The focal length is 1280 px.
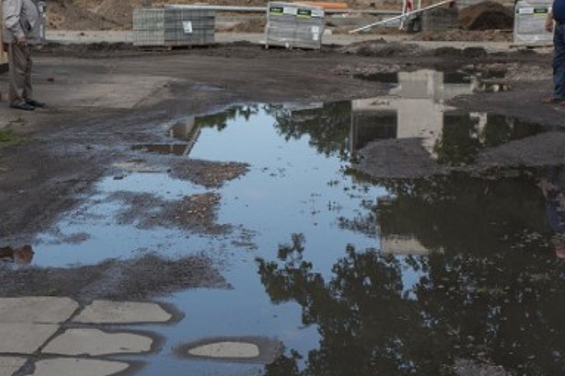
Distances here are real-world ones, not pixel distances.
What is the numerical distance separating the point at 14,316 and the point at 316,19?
20330mm

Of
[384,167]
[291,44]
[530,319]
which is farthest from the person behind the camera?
[291,44]

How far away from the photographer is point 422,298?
737 cm

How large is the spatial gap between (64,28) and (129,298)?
1070 inches

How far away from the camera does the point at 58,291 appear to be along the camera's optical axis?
7513 mm

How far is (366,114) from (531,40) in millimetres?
12309

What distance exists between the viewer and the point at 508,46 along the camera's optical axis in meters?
27.9

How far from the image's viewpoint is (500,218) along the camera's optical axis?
9644mm

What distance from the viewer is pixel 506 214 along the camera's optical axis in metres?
9.83

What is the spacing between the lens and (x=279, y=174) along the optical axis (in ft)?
37.8

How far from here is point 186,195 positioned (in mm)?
10477

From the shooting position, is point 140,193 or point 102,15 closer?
point 140,193

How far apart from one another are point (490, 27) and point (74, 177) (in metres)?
22.8

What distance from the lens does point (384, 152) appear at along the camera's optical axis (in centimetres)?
1287

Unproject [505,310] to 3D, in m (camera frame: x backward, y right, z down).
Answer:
(-7.16, 1.23, 0.68)

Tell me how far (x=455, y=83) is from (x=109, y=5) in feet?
58.1

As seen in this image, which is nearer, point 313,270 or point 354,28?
point 313,270

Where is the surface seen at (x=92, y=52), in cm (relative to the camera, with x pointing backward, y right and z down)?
(-2609, -390, -278)

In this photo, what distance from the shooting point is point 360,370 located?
6099mm

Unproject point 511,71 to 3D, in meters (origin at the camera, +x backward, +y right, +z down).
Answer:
(-22.59, 3.99, -2.04)

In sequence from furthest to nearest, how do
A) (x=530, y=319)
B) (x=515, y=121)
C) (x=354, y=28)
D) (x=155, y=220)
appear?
(x=354, y=28)
(x=515, y=121)
(x=155, y=220)
(x=530, y=319)

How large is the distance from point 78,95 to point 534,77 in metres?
7.93

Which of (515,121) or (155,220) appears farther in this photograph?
(515,121)
